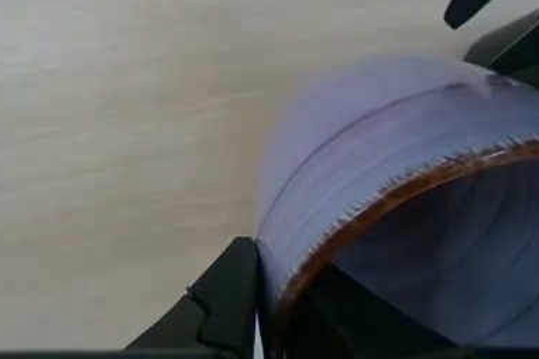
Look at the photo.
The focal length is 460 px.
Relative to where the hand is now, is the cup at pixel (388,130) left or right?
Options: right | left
right
